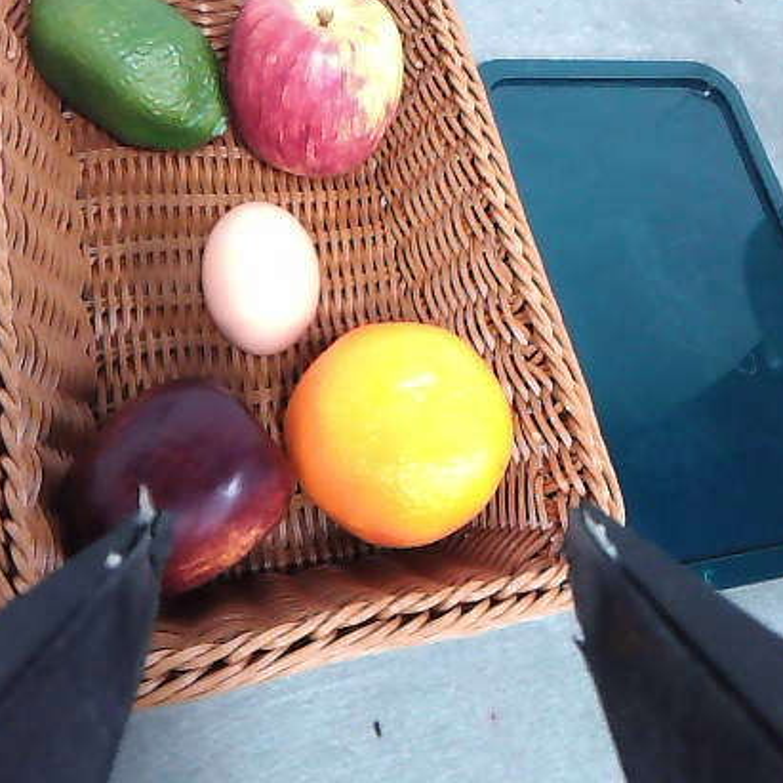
If pixels are streamed from the bottom row upward, does the orange fruit near column 399, row 416 arrive after the egg near column 260, row 254? no
A person stands in front of the camera, facing it. Which of their hands, left or right, is farther from the basket near column 86, row 229? left
If a tool sweeps the green fruit near column 119, row 54 rightward in the camera image, does the green fruit near column 119, row 54 get closer to the orange fruit near column 399, row 416? yes
If the wrist camera were rolled a full turn about its viewing axis before the shot, which side of the green fruit near column 119, row 54 would the egg near column 260, row 254 appear on, right or left? right
If a curtain were drawn across the photo starting from the left edge, would the basket near column 86, row 229 be hidden before the centre is? yes
